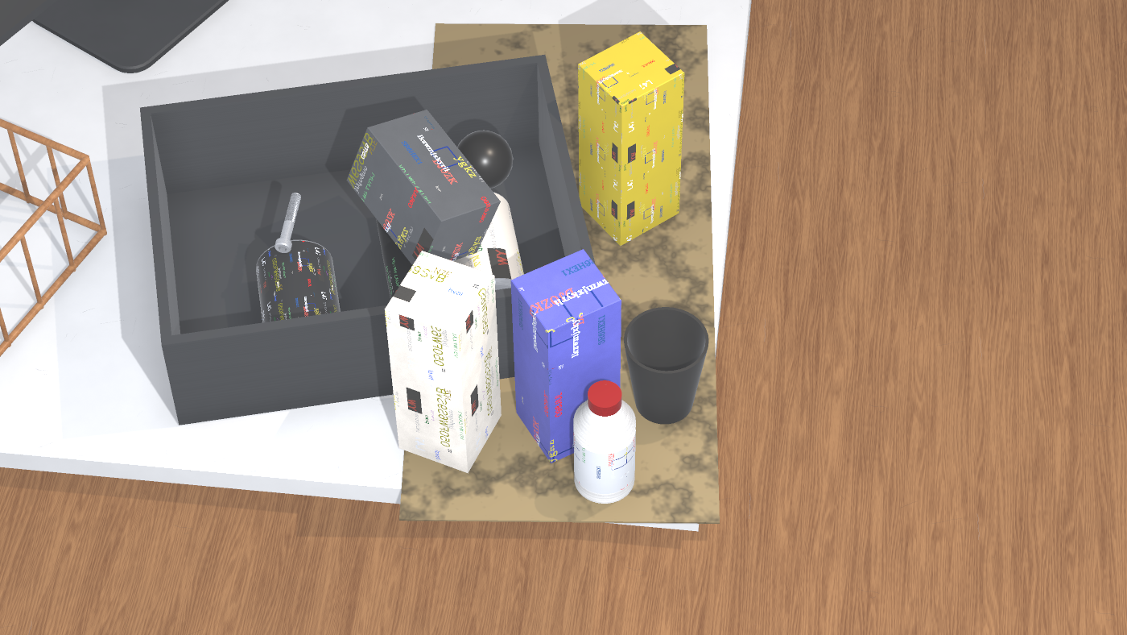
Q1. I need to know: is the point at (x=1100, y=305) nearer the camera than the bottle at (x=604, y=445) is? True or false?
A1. False

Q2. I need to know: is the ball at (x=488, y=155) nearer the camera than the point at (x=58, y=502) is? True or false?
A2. True

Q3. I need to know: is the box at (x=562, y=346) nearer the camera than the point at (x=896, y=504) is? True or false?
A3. True

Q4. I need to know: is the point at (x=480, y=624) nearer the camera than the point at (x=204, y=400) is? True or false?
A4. False

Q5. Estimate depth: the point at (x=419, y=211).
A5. Roughly 227 cm

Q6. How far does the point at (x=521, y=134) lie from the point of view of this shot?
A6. Roughly 251 cm

